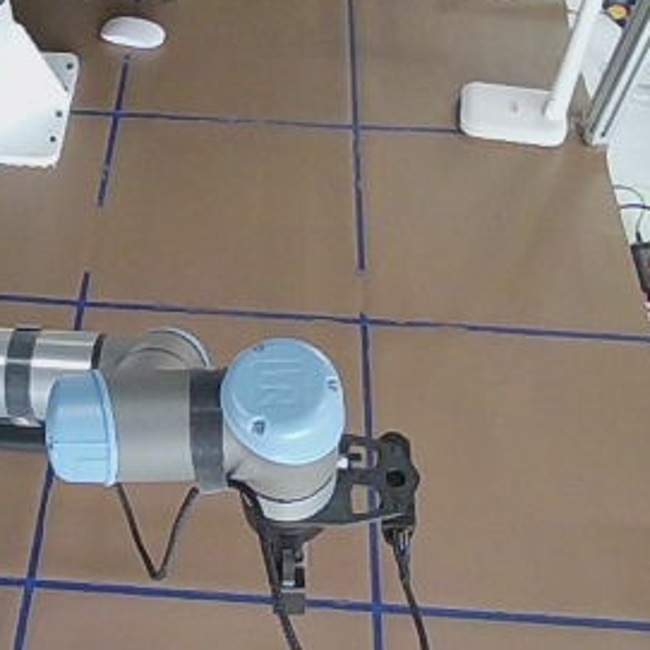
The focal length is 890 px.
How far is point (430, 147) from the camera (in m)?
1.444
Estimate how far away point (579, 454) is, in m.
1.119
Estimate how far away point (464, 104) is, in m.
1.484
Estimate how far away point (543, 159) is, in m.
1.421
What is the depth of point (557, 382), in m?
1.185
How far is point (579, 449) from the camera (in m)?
1.122
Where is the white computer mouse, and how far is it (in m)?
(130, 32), 1.578 m
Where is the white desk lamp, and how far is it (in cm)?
(495, 111), 145.6 cm
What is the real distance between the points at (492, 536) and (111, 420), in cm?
66.4
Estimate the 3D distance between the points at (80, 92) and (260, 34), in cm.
35.9
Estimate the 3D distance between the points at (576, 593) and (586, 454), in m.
0.187
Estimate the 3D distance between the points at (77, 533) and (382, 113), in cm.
87.3
